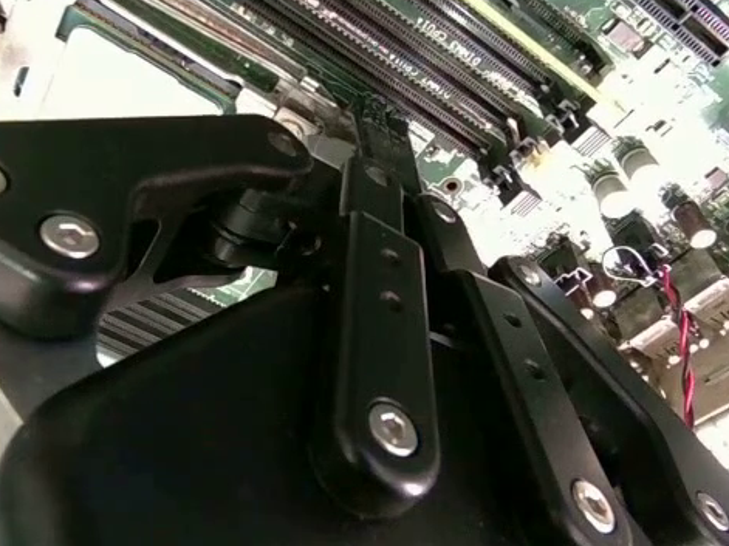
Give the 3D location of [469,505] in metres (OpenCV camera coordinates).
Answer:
(0.013, 0.028, 0.076)

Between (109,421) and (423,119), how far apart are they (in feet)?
0.36

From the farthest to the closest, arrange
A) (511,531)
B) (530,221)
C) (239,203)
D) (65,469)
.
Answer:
(530,221)
(239,203)
(511,531)
(65,469)

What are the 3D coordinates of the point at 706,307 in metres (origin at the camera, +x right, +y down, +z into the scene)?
(0.093, 0.009, 0.172)

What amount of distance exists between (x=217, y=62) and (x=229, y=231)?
5.1cm

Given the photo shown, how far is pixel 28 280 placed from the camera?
6.6 centimetres

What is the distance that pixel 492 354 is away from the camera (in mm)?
93

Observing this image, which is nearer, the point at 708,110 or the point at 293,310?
the point at 293,310

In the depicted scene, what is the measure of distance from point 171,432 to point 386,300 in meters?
0.04

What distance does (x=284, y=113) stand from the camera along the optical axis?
0.15m

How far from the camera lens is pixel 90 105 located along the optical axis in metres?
0.14

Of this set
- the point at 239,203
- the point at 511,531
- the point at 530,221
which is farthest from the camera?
the point at 530,221

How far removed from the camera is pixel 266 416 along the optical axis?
7.1 centimetres

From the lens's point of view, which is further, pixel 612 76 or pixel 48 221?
pixel 612 76

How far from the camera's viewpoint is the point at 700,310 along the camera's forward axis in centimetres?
17.3

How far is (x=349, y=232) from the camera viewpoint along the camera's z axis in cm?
10.0

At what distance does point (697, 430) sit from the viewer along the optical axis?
17.3cm

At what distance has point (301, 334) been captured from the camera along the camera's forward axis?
0.279ft

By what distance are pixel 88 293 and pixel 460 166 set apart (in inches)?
4.44

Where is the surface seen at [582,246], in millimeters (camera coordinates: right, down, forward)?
(62, -8, 179)

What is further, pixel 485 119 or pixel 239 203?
pixel 485 119

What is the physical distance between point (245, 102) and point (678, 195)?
0.12m

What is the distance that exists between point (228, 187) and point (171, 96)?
0.05 metres
